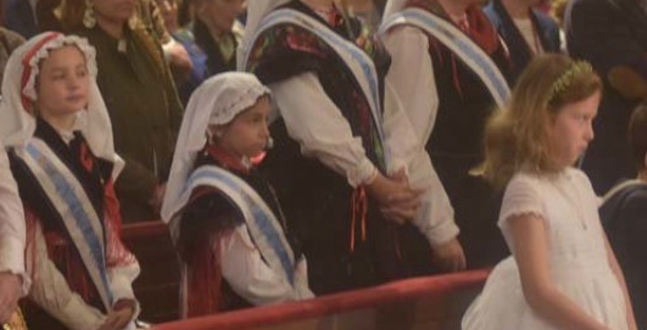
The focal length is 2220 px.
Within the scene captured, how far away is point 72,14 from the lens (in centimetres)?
752

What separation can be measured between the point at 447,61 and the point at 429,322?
0.97 m

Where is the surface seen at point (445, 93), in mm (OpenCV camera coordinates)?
(395, -233, 7193)

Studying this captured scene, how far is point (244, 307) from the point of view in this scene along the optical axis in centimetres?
646

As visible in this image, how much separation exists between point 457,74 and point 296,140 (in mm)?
688

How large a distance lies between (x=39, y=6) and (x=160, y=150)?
73 centimetres

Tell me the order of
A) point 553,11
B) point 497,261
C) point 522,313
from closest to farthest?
point 522,313 → point 497,261 → point 553,11

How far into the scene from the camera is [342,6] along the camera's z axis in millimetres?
7438

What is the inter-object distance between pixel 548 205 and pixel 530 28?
8.56 ft

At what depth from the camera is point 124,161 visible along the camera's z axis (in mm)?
7479

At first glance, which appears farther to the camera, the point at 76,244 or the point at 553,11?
the point at 553,11

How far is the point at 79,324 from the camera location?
239 inches

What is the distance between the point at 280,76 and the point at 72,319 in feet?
3.72

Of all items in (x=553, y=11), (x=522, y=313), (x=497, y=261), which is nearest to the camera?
(x=522, y=313)

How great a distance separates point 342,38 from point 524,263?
1.29 meters

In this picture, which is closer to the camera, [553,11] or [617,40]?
[617,40]

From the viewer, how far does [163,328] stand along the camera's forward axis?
224 inches

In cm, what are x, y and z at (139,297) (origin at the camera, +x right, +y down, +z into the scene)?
(-60, 43, 726)

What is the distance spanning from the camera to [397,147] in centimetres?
698

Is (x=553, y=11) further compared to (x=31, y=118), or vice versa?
(x=553, y=11)

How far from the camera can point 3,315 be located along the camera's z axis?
552 cm

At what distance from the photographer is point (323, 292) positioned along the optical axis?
6886 millimetres

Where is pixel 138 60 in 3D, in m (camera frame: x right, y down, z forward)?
(-0.64, -0.36, 7.68)
